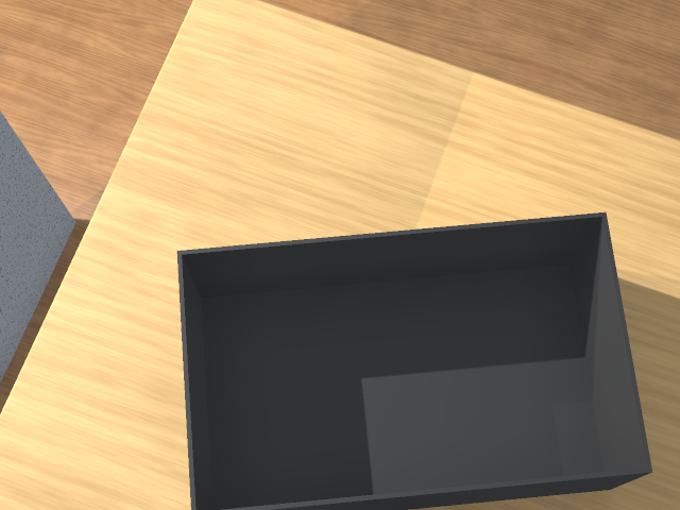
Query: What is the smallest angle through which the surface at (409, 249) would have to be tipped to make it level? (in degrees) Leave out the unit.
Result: 90
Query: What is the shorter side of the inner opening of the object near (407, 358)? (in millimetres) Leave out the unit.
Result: 133
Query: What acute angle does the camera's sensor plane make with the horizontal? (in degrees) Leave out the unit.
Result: 17
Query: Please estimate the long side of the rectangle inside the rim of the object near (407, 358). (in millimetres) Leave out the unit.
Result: 225
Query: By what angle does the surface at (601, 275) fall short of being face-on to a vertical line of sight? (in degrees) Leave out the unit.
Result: 90
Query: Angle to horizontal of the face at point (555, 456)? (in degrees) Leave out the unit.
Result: 0
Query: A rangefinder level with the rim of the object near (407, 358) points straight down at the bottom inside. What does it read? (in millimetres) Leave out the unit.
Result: 87
